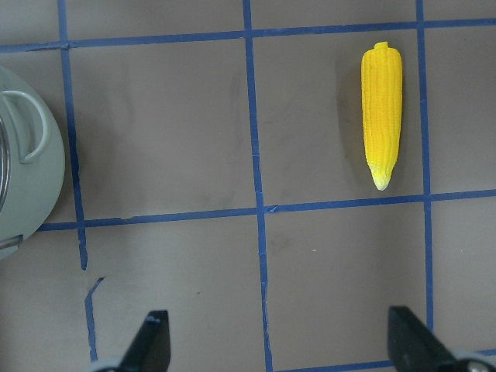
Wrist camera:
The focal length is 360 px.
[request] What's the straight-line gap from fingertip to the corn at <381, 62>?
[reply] 38.5 centimetres
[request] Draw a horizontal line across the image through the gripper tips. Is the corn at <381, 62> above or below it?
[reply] above
